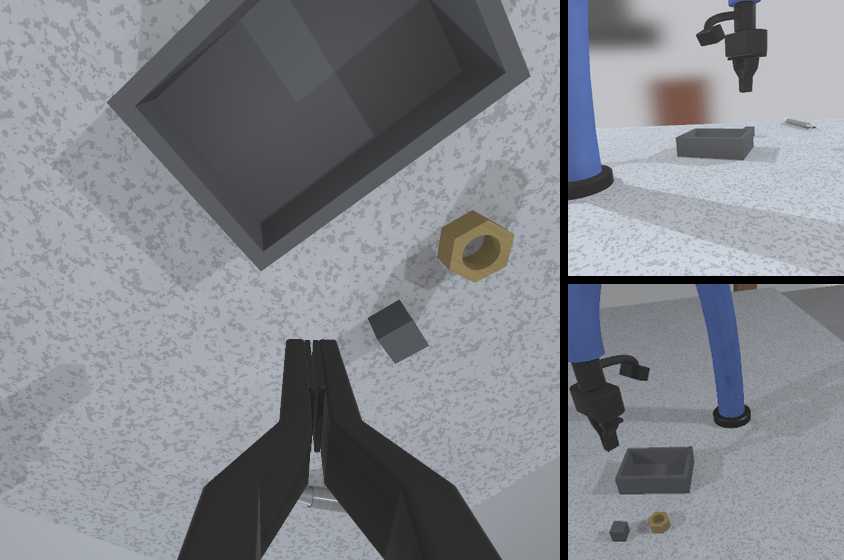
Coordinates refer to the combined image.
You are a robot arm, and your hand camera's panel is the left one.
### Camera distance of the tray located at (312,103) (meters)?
That's 0.186m.

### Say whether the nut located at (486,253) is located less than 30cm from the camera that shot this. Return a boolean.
True

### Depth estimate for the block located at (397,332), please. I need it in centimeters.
22.8cm or so.

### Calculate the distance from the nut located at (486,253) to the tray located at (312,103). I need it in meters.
That's roughly 0.128m.

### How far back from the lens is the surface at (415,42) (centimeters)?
I'd estimate 17.6cm.

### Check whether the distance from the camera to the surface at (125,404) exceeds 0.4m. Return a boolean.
False

